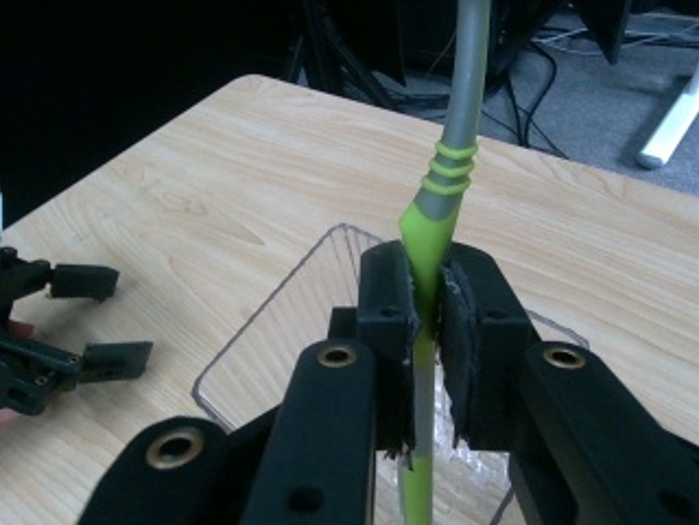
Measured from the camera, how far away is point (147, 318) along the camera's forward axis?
1.134ft

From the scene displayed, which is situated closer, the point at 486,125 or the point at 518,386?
the point at 518,386

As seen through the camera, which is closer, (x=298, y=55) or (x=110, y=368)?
(x=110, y=368)

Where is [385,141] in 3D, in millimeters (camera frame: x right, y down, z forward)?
(34, -112, 439)

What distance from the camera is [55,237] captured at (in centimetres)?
42.8

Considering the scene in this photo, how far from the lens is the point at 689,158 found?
121.6cm

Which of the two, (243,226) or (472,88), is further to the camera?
(243,226)

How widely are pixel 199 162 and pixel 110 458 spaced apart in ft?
0.925

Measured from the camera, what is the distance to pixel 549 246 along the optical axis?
1.051 ft

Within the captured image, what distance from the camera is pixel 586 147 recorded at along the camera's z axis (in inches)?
52.09

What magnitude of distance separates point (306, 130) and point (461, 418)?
429mm

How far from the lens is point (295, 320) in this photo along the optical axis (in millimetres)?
203

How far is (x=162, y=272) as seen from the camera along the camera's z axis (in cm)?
37.5

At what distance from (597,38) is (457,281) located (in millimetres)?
1686

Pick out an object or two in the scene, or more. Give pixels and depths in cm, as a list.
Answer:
- toothbrush (435, 206): 9.1 cm

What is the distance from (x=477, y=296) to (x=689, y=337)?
0.810 feet

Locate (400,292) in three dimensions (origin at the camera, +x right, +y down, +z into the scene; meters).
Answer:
(0.009, 0.005, 0.085)

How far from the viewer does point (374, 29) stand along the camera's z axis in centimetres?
139.8
